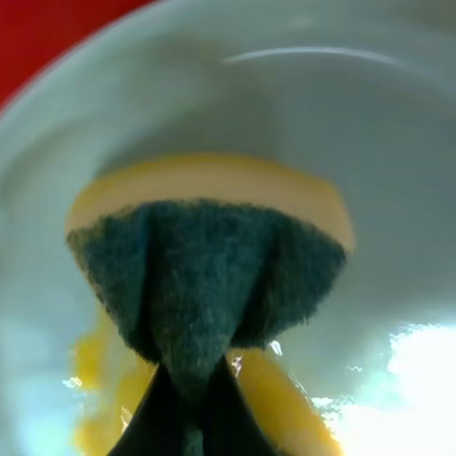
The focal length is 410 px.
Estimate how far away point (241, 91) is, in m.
0.096
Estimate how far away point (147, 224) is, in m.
0.093
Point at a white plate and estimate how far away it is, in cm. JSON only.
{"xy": [419, 99], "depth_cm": 9.9}
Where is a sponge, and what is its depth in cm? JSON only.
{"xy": [212, 233], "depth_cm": 9.2}
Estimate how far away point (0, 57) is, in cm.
9.1
